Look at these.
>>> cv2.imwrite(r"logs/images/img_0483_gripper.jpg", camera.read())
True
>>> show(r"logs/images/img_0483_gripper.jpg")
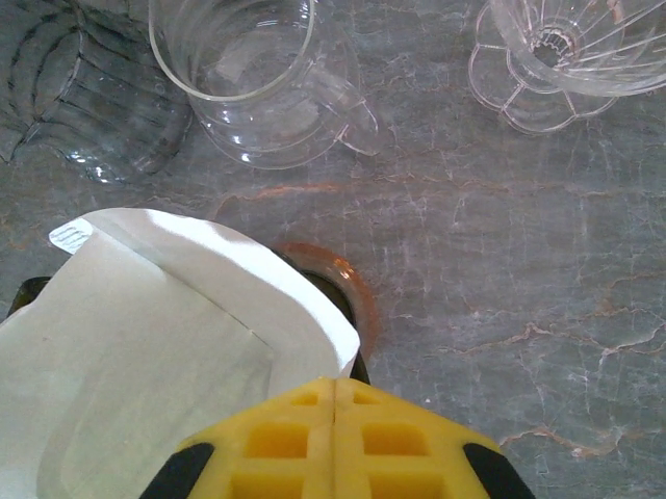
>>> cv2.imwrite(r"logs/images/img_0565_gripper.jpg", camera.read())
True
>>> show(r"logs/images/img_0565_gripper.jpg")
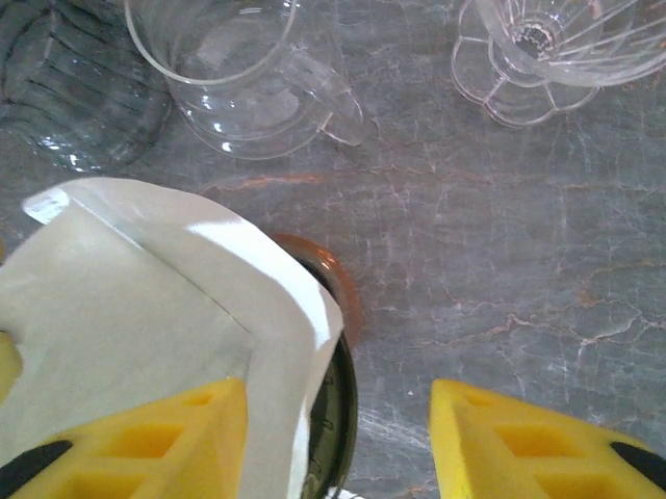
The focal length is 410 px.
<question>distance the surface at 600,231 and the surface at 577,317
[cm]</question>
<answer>5.7 centimetres</answer>
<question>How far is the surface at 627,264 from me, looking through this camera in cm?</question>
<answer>25.4 centimetres</answer>
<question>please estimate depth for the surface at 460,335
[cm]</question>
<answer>26.1 centimetres</answer>
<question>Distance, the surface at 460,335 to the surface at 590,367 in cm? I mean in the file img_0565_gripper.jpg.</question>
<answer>8.4 centimetres</answer>
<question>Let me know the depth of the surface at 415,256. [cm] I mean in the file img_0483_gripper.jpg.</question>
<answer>26.5 centimetres</answer>
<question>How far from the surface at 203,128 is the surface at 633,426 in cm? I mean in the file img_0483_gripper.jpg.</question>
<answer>33.9 centimetres</answer>
